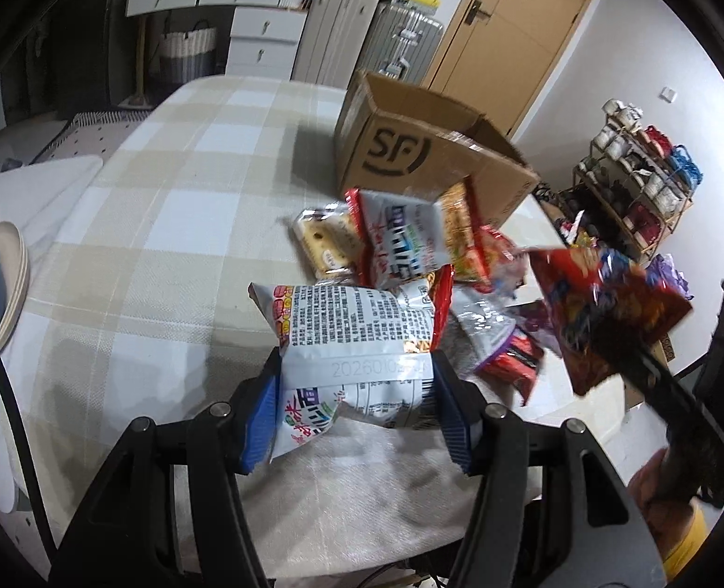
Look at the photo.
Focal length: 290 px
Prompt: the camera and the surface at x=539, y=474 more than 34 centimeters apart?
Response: no

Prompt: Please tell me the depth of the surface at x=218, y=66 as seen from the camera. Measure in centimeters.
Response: 121.0

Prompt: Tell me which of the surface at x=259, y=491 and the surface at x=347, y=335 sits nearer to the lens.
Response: surface at x=347, y=335

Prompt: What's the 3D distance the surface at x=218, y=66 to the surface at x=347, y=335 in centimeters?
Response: 202.8

